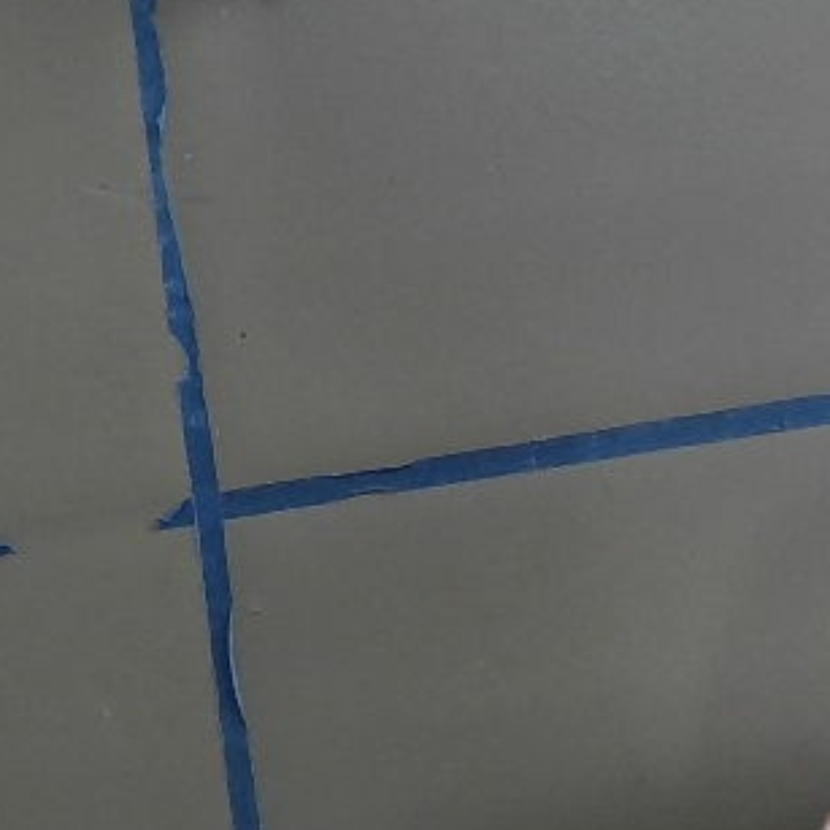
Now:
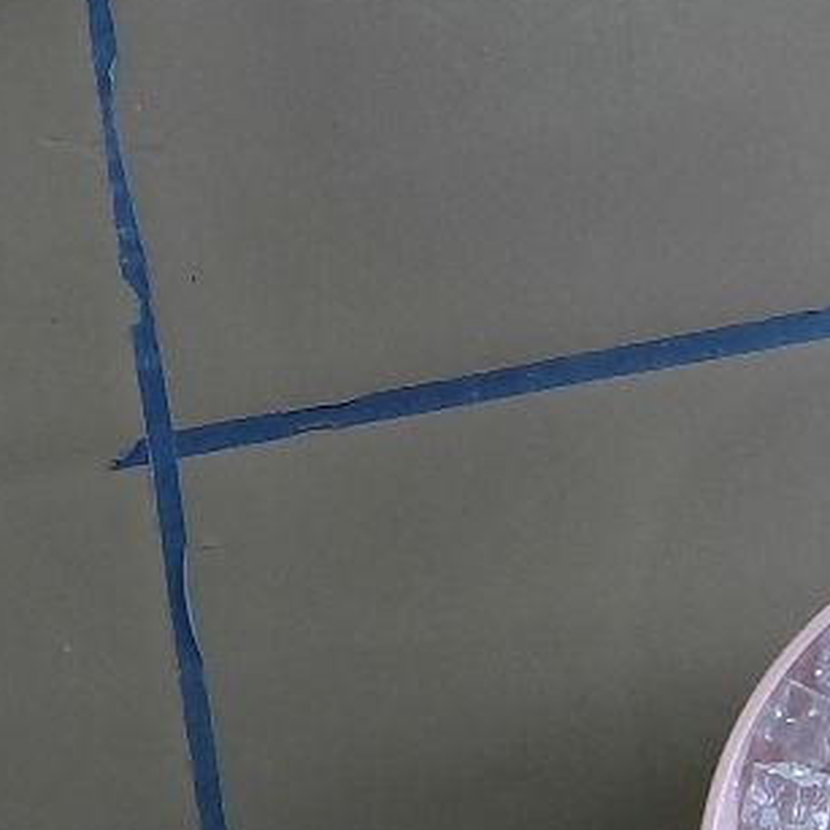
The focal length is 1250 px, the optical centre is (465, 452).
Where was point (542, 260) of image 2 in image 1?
[604, 326]
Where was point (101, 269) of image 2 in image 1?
[147, 323]
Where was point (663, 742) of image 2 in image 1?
[723, 825]
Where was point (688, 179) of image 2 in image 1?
[757, 246]
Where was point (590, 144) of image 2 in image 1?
[656, 207]
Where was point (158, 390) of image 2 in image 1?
[204, 449]
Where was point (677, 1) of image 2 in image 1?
[748, 62]
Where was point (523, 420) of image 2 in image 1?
[582, 490]
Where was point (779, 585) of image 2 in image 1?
out of view
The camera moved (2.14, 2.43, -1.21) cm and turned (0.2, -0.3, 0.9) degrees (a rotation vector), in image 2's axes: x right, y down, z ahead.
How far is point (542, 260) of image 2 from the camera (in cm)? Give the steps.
Match in image 1: (604, 326)
Lens distortion: small
Corrected for the turn = (604, 326) rotated by (-0.2, 0.3, -0.9) degrees = (609, 328)
Disparity in y = 328 - 260 = 68 px
Pixels from centre = 328 - 452 = -124 px
Depth = (focal length * move down - pixels from centre * move ahead) / disparity = (1250 * 2.43 - (-124) * (-1.21)) / 68 = (3037.5 - 150.04) / 68 = 2887.46 / 68 = 42.5 cm
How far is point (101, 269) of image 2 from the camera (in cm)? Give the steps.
Match in image 1: (147, 323)
Lens distortion: small
Corrected for the turn = (147, 323) rotated by (-0.2, 0.3, -0.9) degrees = (152, 333)
Disparity in y = 333 - 269 = 64 px
Pixels from centre = 333 - 452 = -119 px
Depth = (focal length * move down - pixels from centre * move ahead) / disparity = (1250 * 2.43 - (-119) * (-1.21)) / 64 = (3037.5 - 143.99) / 64 = 2893.51 / 64 = 45.2 cm
